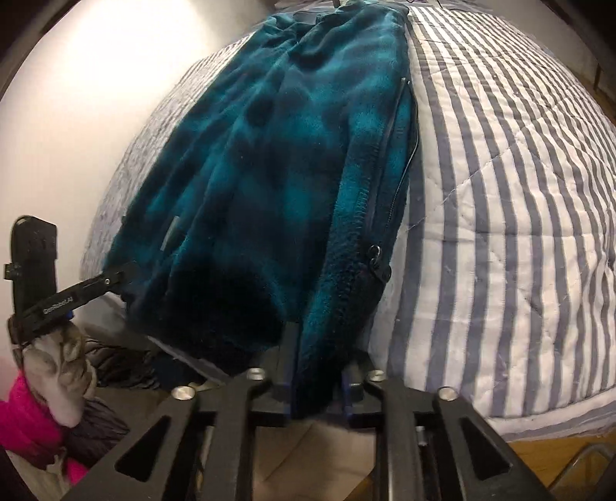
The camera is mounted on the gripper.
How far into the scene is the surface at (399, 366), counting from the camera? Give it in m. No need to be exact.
0.14 m
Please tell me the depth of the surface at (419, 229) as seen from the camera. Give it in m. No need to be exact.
0.16 m
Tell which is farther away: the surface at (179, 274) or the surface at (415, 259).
the surface at (415, 259)
